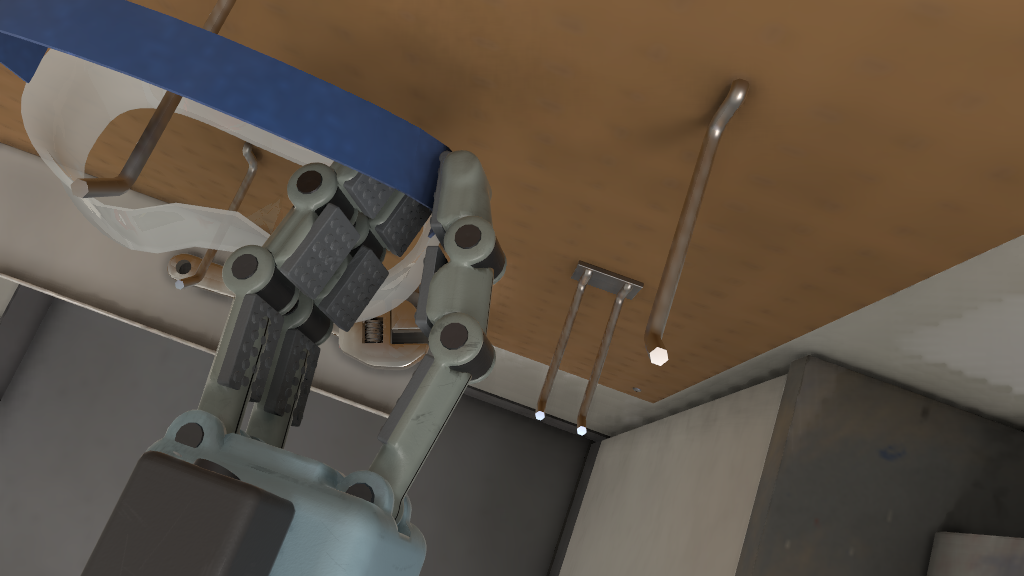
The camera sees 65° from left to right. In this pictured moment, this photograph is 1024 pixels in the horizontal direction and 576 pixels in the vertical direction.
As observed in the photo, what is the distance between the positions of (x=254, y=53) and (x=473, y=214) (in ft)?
0.238

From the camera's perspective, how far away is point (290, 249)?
8.76 inches

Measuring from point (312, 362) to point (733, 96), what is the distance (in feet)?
0.487

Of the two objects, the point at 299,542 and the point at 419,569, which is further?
the point at 419,569

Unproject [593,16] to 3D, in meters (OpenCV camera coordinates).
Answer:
(0.022, -0.075, 0.222)

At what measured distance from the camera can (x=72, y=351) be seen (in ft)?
4.313

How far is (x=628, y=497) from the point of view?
89.4 centimetres

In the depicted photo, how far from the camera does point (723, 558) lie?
1.743ft

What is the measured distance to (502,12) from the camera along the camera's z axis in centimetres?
23.5

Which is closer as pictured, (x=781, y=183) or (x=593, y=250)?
(x=781, y=183)

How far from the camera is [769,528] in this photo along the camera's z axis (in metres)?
0.483

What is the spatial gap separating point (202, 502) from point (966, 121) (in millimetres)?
207

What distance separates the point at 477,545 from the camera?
128.1 centimetres

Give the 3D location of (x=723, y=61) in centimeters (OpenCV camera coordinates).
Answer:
(5.8, -6.2, 22.1)

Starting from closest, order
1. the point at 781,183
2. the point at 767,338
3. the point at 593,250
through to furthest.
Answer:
the point at 781,183, the point at 593,250, the point at 767,338

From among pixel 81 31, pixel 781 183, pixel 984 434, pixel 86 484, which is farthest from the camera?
pixel 86 484

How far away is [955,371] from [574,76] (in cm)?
32.6

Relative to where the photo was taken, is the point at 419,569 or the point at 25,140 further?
the point at 25,140

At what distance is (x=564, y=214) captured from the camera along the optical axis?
0.368m

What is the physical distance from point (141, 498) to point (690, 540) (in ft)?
1.685

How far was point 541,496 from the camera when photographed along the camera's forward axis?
130.5 centimetres

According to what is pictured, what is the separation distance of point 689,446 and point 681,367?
0.178 m

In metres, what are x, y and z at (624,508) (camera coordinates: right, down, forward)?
(0.125, 0.244, 0.894)
